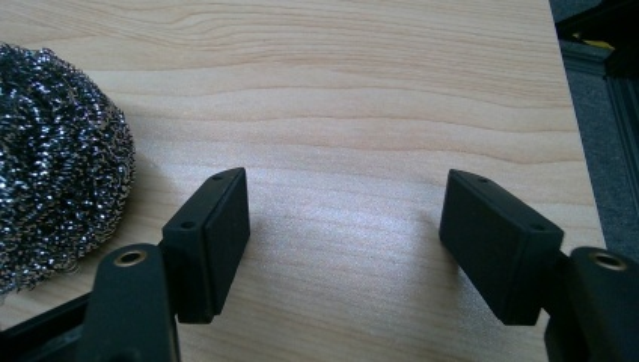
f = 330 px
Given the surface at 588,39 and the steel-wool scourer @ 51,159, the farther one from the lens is the surface at 588,39.
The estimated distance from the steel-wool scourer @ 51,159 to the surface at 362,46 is 5 in.
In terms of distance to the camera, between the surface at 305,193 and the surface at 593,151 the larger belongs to the surface at 593,151.
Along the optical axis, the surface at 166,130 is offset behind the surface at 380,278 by 1 in.
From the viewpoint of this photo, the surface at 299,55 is 6 in away.
